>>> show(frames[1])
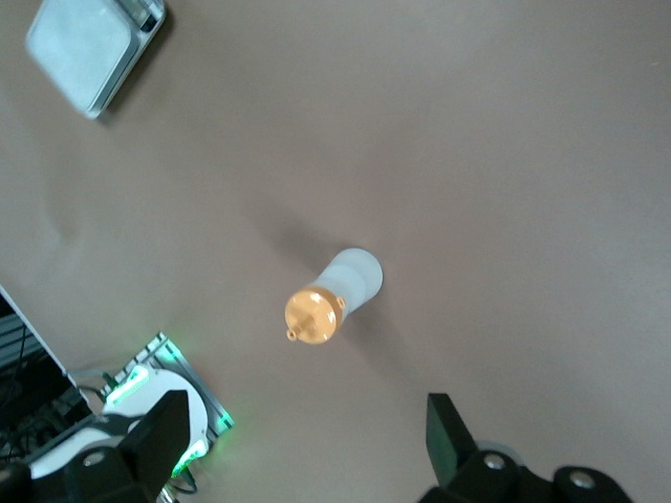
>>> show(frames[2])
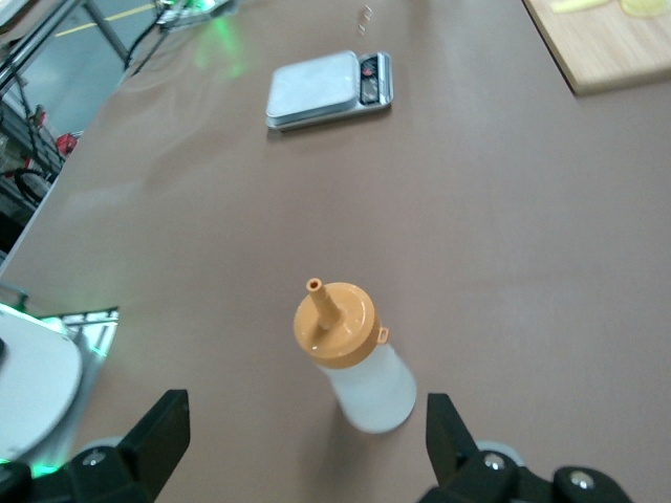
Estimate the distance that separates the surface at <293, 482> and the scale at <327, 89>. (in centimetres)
53.2
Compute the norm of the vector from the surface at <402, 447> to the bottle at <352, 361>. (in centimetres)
14.8
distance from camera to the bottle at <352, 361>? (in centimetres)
24.8
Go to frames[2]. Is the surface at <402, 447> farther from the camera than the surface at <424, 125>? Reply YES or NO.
NO
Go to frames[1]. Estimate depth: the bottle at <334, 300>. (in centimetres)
38.8
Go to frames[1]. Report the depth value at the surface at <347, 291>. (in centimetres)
42.1
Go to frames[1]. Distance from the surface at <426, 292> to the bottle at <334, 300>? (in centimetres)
16.4
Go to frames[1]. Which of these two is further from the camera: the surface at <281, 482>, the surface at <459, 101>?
surface at <281, 482>
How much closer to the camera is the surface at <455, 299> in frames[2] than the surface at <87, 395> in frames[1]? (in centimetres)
36.0
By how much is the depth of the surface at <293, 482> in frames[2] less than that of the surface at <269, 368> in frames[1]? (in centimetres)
26.1
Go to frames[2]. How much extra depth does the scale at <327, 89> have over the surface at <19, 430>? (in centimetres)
20.8
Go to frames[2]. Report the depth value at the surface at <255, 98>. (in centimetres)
74.0
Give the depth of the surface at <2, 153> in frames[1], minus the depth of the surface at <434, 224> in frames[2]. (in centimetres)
22.4
